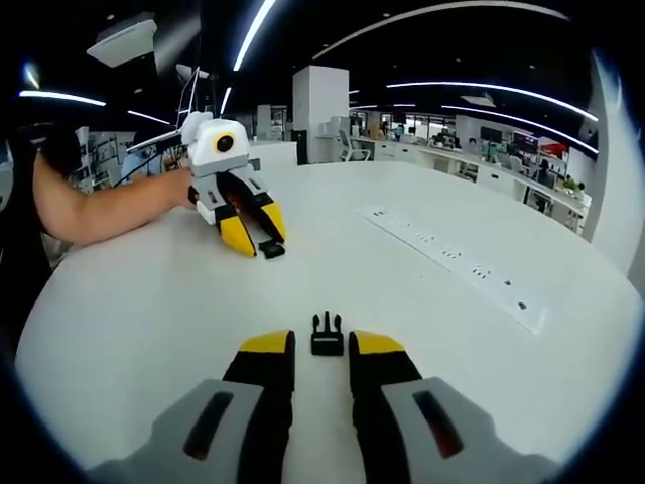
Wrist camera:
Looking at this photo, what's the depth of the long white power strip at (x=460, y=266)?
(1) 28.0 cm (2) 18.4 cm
(2) 18.4 cm
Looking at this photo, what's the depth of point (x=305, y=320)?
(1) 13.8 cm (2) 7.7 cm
(1) 13.8 cm
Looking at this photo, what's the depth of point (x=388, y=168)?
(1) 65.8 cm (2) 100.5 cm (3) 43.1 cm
(1) 65.8 cm
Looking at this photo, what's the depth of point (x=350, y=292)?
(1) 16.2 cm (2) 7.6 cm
(1) 16.2 cm
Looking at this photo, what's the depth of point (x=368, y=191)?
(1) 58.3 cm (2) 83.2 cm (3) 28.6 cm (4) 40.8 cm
(4) 40.8 cm
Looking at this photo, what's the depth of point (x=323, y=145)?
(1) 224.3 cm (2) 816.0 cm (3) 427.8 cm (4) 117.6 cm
(3) 427.8 cm
